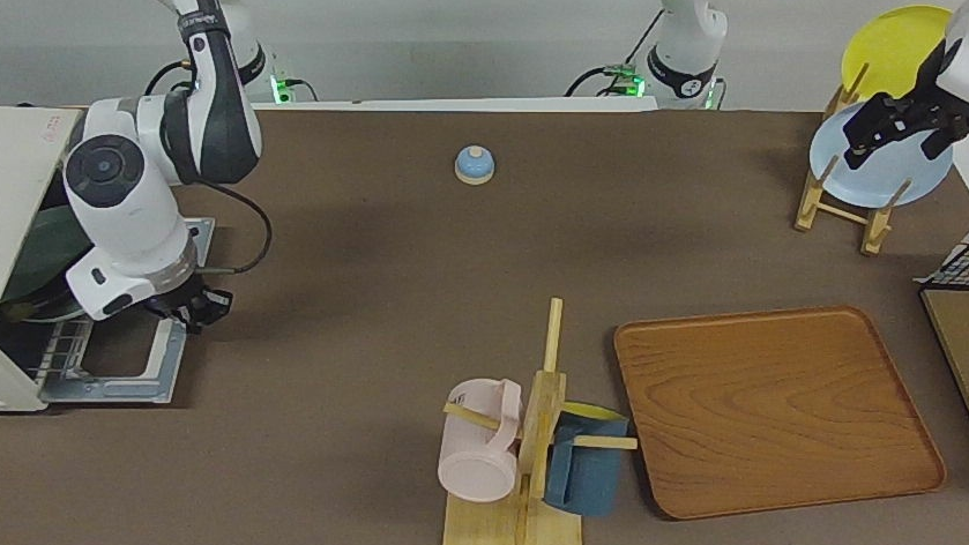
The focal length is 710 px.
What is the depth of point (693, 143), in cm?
120.4
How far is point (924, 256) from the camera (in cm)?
108.3
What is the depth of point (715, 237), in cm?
108.7
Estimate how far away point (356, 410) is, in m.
0.920
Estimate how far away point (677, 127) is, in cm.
122.3
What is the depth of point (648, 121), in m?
1.238
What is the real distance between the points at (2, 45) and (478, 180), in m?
1.448
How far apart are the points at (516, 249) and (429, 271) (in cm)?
14.0
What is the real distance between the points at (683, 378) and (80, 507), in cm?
76.9
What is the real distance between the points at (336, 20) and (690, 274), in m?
1.188
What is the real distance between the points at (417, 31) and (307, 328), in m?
1.109
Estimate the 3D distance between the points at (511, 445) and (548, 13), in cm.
141.7
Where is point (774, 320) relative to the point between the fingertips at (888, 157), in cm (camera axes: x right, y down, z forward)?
-2.3, 20.0, 22.5
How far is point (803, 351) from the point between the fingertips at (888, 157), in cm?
31.5
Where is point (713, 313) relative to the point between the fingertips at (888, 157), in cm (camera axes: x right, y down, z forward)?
-10.7, 19.1, 23.0
